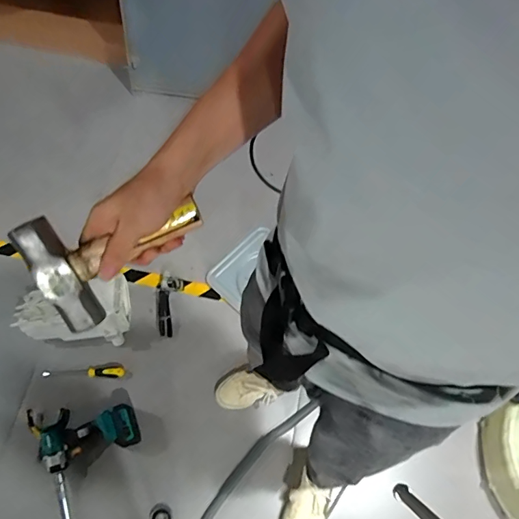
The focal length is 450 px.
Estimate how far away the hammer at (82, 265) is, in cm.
43.7
